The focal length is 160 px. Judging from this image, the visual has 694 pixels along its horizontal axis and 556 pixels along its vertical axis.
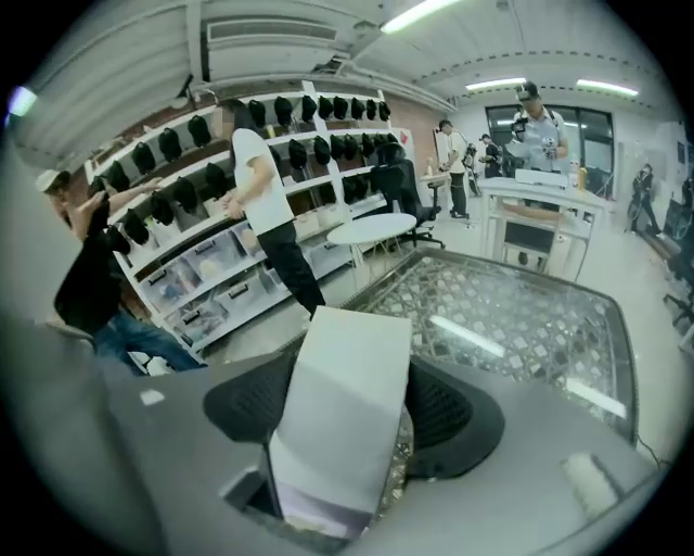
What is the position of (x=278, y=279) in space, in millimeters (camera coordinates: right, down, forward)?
(-611, 23, 1362)

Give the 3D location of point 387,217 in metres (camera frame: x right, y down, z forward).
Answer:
(0.242, -0.364, 0.959)

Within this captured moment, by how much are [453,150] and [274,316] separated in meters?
3.14

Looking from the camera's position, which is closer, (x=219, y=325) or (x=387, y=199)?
(x=219, y=325)

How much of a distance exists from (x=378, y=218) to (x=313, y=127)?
115.1 cm

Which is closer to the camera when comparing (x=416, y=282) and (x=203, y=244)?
(x=416, y=282)

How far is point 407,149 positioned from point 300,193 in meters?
1.58

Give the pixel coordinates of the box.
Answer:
(344, 402)

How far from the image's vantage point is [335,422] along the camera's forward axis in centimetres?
7.0

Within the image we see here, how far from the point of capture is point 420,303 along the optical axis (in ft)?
1.15

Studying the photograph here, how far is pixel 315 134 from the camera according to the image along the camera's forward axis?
117.3 cm

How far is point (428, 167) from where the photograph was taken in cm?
264.1

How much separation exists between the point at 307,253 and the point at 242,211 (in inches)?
28.13

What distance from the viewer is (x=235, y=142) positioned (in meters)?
0.57

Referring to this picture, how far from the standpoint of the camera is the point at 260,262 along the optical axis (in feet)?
4.70

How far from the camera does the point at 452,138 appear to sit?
1651 mm

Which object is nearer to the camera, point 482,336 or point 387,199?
point 482,336

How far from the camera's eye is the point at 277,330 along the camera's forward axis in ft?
4.35
